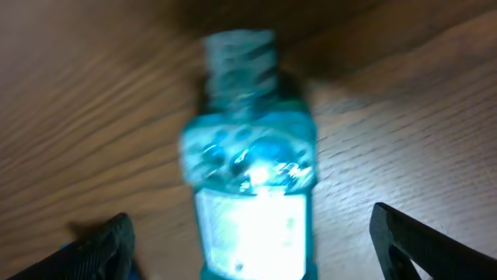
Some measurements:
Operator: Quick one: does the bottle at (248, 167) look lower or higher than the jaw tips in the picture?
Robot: higher
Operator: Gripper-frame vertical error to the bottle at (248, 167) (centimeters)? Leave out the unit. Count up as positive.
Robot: +1.4
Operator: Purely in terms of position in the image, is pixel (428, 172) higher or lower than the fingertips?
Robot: higher
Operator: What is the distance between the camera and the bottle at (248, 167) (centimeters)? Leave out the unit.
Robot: 11.0
